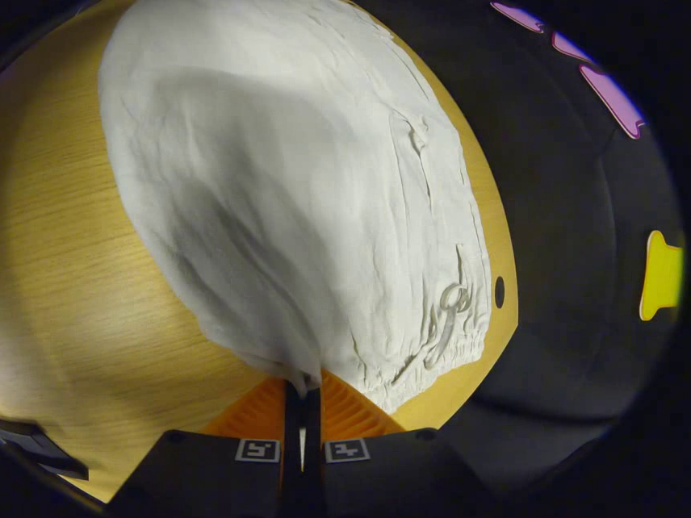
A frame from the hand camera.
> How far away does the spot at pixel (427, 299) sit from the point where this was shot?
0.202 metres
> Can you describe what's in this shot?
A gripper with orange fingers is pinching the edge of a white fabric item with a drawstring, lying on a light wood-grain table.
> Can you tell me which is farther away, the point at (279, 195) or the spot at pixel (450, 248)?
the spot at pixel (450, 248)
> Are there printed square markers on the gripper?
Yes, one on each side.
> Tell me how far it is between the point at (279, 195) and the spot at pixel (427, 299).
0.146 metres
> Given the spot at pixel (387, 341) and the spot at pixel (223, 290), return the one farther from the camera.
the spot at pixel (387, 341)
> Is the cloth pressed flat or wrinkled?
It's wrinkled, with creases and gathers in the fabric.
